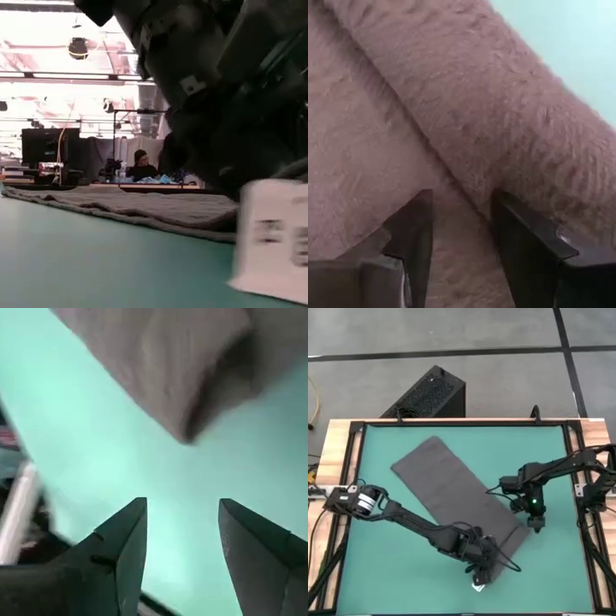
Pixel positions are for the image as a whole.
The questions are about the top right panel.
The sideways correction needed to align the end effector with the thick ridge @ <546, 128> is 1.1 inches right.
